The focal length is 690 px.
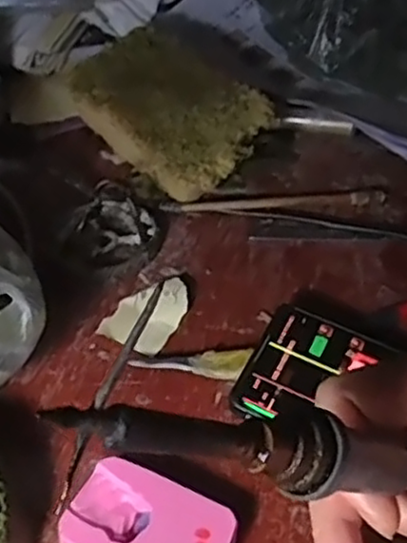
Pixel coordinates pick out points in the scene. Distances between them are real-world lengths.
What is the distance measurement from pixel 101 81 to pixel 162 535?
0.320 metres

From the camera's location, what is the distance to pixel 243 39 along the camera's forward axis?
1.952 feet

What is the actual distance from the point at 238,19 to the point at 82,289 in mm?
310

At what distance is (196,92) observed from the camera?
477mm

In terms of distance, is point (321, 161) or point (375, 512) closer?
point (375, 512)

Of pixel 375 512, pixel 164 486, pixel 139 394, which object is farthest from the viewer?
pixel 139 394

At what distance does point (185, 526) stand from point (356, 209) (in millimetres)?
257

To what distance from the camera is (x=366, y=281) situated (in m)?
0.428

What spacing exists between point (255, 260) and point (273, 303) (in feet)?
0.130

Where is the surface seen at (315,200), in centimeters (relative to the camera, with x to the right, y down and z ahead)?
(7.7, -4.9, 47.0)

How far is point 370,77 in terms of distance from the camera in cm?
53.5

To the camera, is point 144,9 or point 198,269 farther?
point 144,9

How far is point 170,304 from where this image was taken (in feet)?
1.333

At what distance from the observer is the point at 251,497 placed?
331 millimetres

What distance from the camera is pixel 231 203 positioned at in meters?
0.471

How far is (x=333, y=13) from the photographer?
1.714 ft

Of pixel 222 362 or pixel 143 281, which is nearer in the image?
pixel 222 362

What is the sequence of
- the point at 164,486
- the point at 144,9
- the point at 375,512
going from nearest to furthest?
the point at 375,512 → the point at 164,486 → the point at 144,9

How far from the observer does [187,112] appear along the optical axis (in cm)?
47.2

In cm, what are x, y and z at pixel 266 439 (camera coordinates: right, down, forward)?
(1.5, 3.9, 15.6)

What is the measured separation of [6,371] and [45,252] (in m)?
0.118

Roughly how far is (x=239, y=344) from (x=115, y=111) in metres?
0.190

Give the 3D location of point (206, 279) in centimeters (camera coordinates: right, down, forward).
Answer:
(0.2, 0.5, 42.8)
